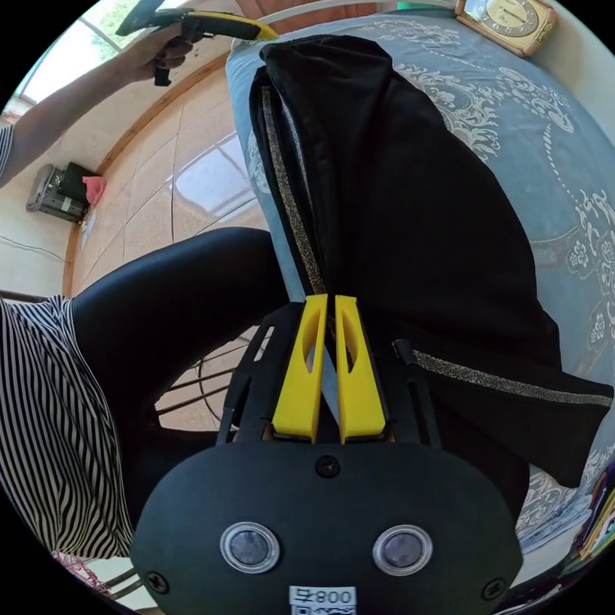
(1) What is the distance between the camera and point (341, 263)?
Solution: Roughly 0.184 m from the viewpoint.
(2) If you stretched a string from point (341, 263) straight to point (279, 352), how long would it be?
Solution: Best guess: 0.122 m.
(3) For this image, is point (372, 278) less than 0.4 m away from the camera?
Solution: yes
